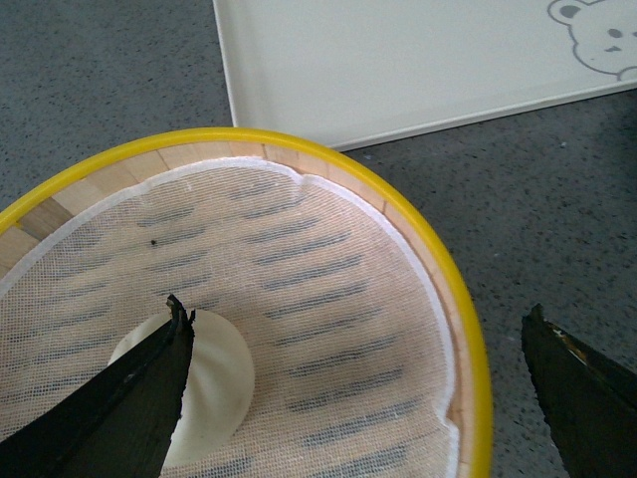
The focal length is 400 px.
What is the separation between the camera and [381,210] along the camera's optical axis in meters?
0.175

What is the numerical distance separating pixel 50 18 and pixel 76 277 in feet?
0.959

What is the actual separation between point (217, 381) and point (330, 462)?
0.053m

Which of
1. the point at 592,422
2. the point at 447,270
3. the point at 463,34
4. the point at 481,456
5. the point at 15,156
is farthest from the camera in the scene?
the point at 463,34

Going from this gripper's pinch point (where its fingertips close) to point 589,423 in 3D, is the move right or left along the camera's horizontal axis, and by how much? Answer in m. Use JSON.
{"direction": "right", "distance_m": 0.045}

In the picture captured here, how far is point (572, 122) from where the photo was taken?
0.268 meters

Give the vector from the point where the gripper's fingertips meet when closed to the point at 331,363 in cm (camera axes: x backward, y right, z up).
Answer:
(-6.8, -0.3, -2.9)

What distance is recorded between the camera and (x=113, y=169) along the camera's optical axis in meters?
0.190

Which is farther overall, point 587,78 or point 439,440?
point 587,78

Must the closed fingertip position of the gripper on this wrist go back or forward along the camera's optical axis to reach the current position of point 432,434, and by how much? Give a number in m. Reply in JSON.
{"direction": "forward", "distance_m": 0.040}

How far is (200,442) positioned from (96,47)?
13.16 inches

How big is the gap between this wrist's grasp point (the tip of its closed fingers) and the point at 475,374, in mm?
61

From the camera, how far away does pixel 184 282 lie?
0.196m

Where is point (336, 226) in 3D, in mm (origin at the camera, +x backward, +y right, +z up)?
(-198, 9, 9)

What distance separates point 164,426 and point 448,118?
25.0 cm

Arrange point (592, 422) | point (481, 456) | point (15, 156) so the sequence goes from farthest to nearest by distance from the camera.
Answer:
point (15, 156) → point (481, 456) → point (592, 422)

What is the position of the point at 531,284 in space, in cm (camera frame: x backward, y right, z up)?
(-21.9, 11.8, -2.2)

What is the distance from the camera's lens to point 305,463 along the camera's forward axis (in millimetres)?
149

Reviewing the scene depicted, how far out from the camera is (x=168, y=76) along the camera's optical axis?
12.04 inches

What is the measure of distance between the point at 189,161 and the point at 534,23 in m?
0.298

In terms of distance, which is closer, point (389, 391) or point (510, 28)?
point (389, 391)

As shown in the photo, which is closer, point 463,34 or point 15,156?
point 15,156

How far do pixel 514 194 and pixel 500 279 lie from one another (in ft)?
0.194

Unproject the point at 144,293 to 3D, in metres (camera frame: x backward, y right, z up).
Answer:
(-0.194, -0.085, -0.024)

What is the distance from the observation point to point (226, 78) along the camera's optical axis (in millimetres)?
282

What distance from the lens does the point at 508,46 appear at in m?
0.302

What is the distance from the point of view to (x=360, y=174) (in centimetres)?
17.5
